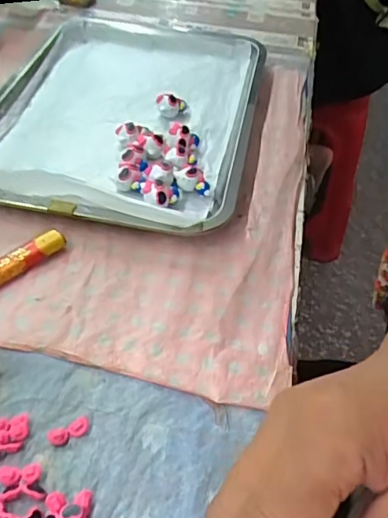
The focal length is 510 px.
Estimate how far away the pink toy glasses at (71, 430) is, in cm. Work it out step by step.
Edges: (48, 442), (90, 422)
Actual size ≈ 2.7 cm
Apparent size = √((90 - 48)² + (442 - 422)²) = 47 px
Distance = focal length × actual size / apparent size = 510 × 2.7 / 47 = 29.3 cm
